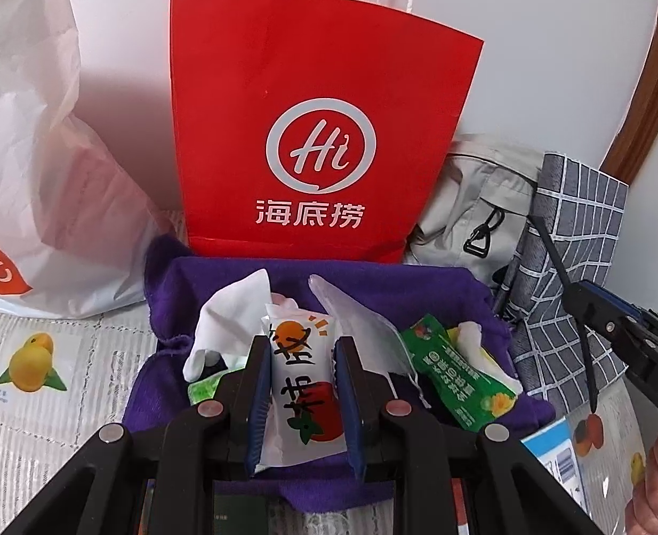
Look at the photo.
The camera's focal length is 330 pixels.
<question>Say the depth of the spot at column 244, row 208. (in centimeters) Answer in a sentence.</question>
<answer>The scene depth at the spot at column 244, row 208 is 27.1 cm.</answer>
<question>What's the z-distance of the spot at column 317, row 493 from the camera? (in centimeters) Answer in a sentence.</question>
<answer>Judging by eye, the spot at column 317, row 493 is 18.6 cm from the camera.</answer>
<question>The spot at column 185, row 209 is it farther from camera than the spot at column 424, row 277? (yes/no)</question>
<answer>No.</answer>
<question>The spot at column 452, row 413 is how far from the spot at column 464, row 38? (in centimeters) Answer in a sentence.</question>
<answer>The actual distance between the spot at column 464, row 38 and the spot at column 452, row 413 is close to 29.9 cm.</answer>
